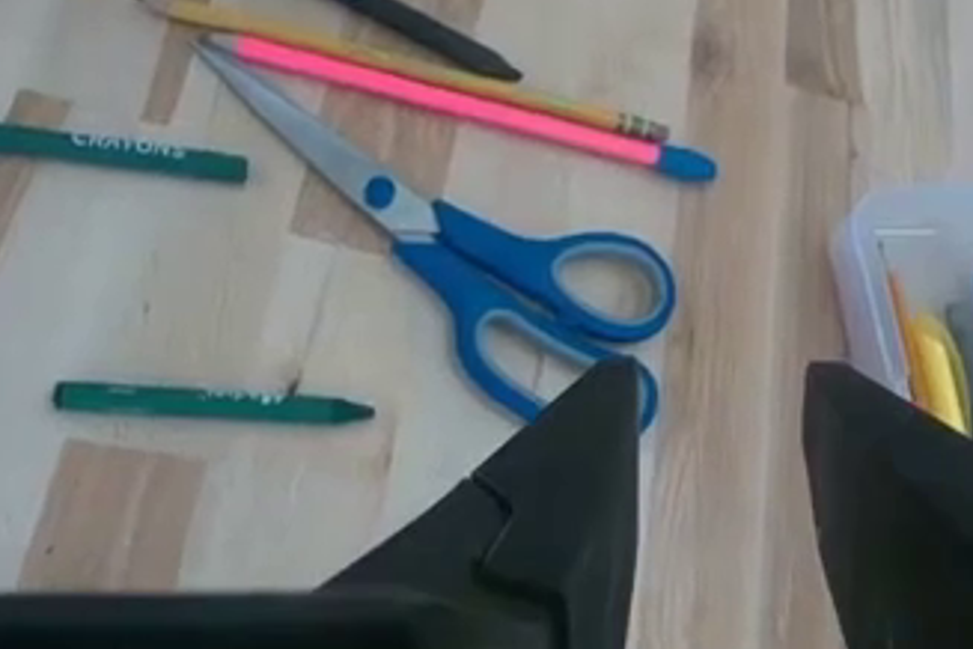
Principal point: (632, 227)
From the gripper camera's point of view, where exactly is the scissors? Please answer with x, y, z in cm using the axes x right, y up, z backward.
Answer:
[-4.8, -1.4, -32.5]
